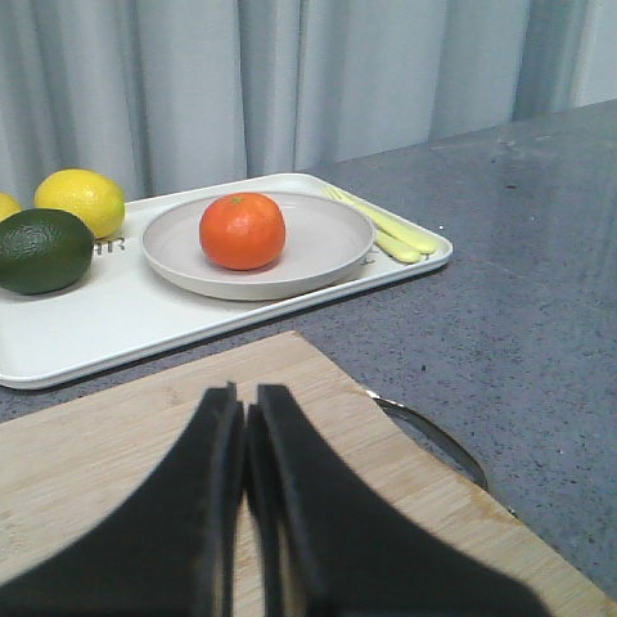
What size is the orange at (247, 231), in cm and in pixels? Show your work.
True size ~ 6.7 cm
Opposite edges: (199, 231), (284, 231)
Apparent size = 284 - 199 = 85 px
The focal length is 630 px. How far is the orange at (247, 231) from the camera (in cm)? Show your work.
Depth = focal length * true size / apparent size = 630 * 6.7 / 85 = 49.7 cm
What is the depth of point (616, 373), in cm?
39.4
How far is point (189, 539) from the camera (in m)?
0.067
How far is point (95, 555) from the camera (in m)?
0.064
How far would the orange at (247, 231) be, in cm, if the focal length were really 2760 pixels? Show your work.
Depth = focal length * true size / apparent size = 2760 * 6.7 / 85 = 217.6 cm
